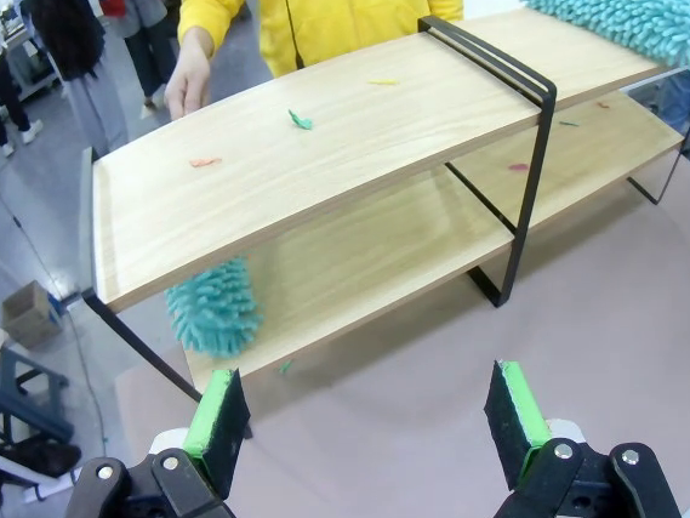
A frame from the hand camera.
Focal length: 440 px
Input: Tell me the distance between the camera and the point at (180, 256). Use meters.
Output: 0.304
Input: Tell me the distance between the camera and the point at (27, 457). Use meters.
Output: 1.258
Input: Tell me the distance between the camera and the point at (231, 103). Use meters.
Output: 0.416
Input: Tell me the distance between the camera and the point at (683, 314). Use meters.
Output: 0.549
Input: Tell me the distance between the camera and the point at (667, 393). Use meters.
Output: 0.487
